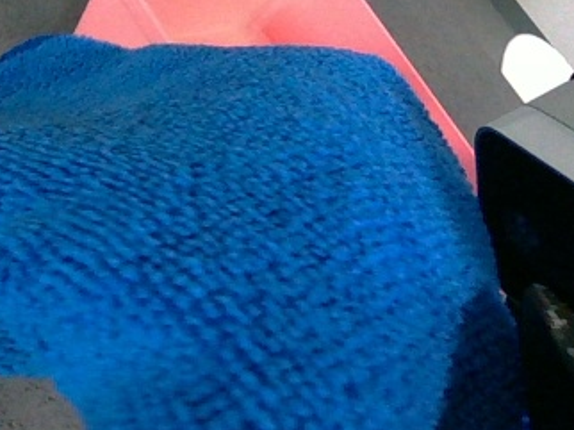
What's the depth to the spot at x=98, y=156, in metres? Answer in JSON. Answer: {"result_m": 0.084}
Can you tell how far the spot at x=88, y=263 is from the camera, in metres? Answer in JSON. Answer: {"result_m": 0.073}
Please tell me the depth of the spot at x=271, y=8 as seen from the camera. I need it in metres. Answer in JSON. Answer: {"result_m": 0.646}
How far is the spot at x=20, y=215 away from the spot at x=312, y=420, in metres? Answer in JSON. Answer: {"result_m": 0.039}
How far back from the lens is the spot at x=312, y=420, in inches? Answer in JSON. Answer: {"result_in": 2.6}
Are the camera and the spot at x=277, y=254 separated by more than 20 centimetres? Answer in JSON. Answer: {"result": false}
